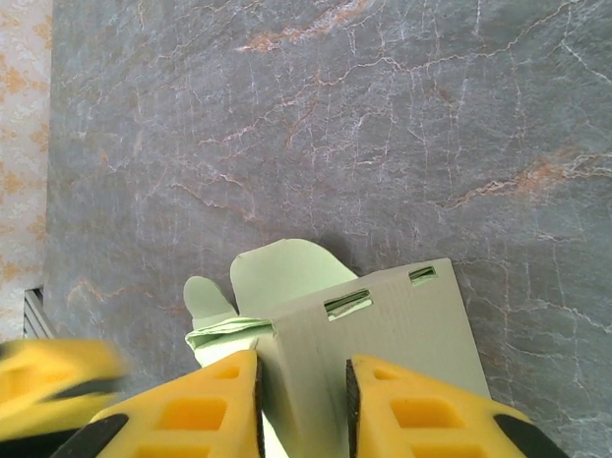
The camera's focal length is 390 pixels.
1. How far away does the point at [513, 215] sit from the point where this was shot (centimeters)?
14.1 centimetres.
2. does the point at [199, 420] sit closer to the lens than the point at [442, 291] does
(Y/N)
Y.
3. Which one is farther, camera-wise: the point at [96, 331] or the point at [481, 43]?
The point at [96, 331].
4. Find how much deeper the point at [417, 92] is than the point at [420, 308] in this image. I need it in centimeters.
3.4 centimetres.
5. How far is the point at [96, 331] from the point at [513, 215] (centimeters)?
43.9 centimetres.
